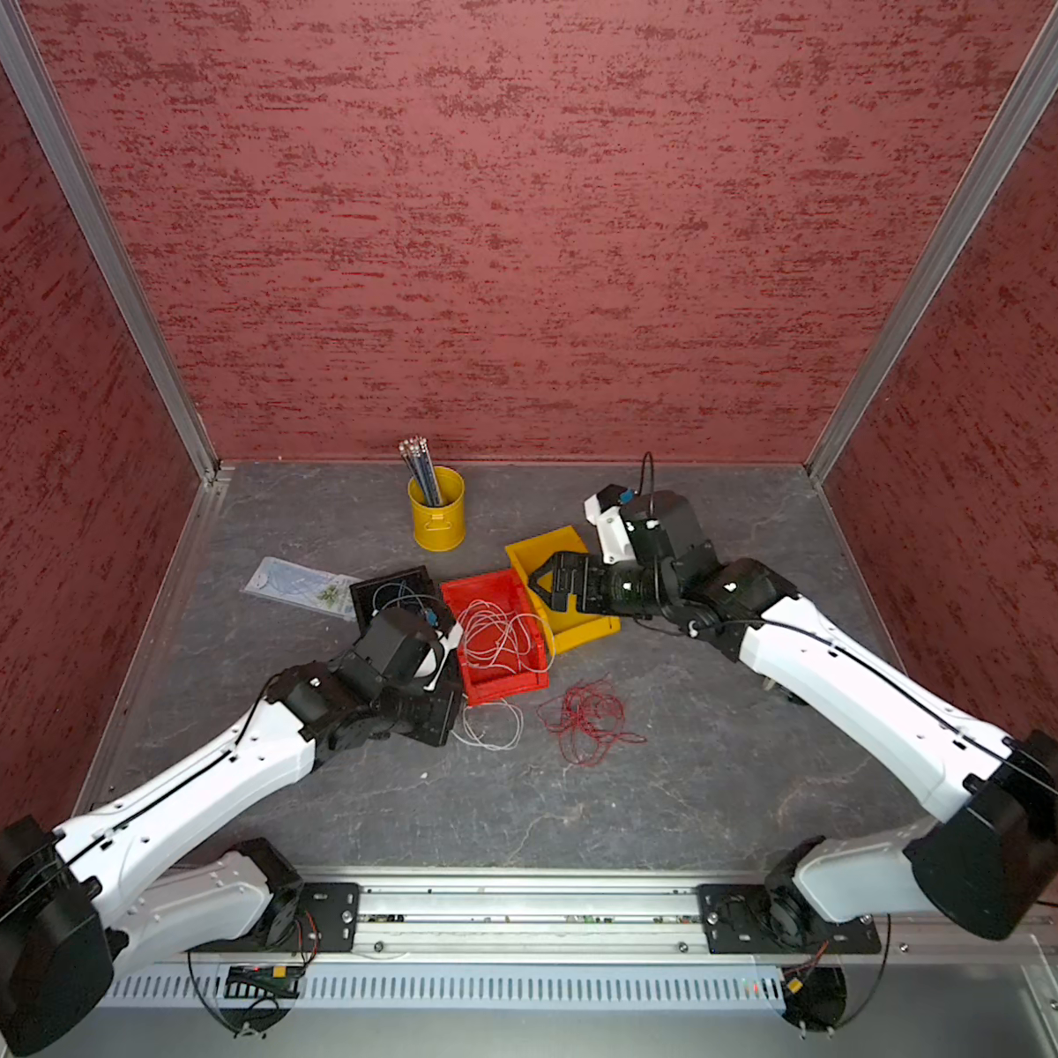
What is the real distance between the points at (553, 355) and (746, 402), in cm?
37.5
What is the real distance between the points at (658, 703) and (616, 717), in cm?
8.3
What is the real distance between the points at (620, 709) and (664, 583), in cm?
37.1
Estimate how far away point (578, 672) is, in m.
0.971
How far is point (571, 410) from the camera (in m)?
1.170
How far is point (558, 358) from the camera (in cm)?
107.8
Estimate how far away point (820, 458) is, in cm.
122.6
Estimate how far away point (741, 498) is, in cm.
118.9
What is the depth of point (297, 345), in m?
1.058
